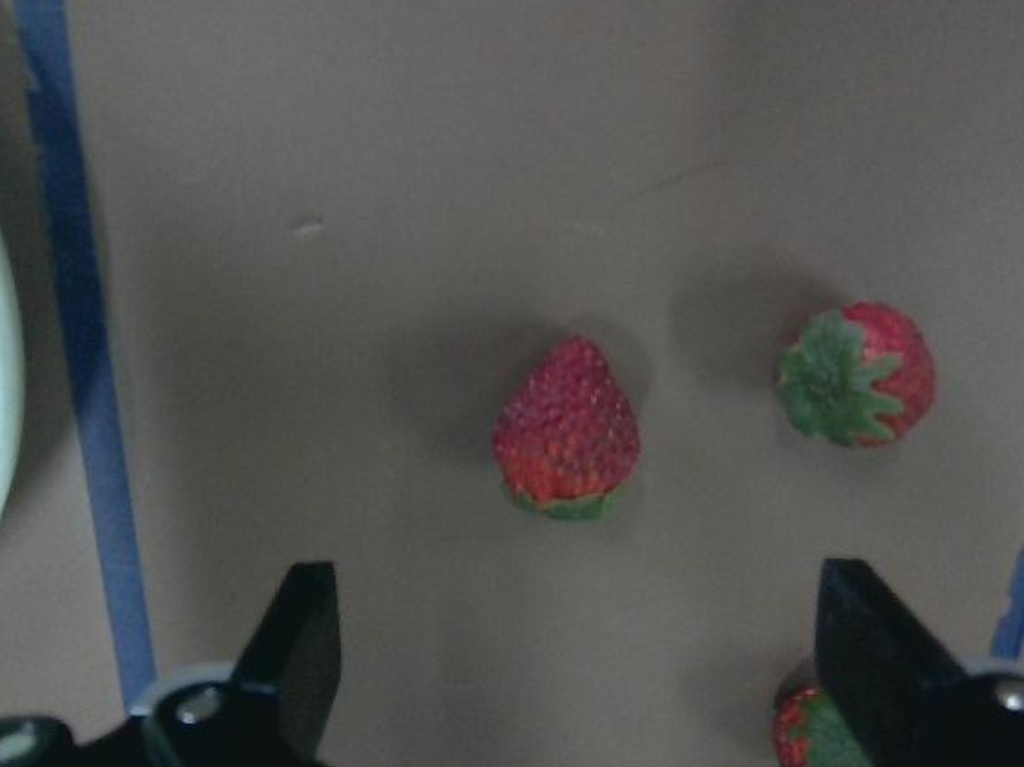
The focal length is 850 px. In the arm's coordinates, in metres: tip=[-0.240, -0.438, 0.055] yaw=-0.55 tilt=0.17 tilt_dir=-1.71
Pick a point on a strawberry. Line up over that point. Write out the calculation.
Strawberry: at (566, 445)
Going straight down, the gripper lands at: (562, 521)
Error right in the picture ≈ 0.001 m
Error up in the picture ≈ 0.017 m
Picture right, in the arm's axes = (cos(yaw), sin(yaw)) = (cos(-0.55), sin(-0.55)) = (0.853, -0.523)
Picture up, in the arm's axes = (-sin(yaw), cos(yaw)) = (0.523, 0.853)
Move = error right × picture right + error up × picture up = 0.001 × (0.853, -0.523) + 0.017 × (0.523, 0.853) = (0.010, 0.014) m
Target = tip + move = (-0.240, -0.438) + (0.010, 0.014) = (-0.230, -0.424) m
Distance to move = √(0.010² + 0.014²) = 0.017 m
Lined up before moving (within 0.02 m)? 0.017 < 0.02, so yes
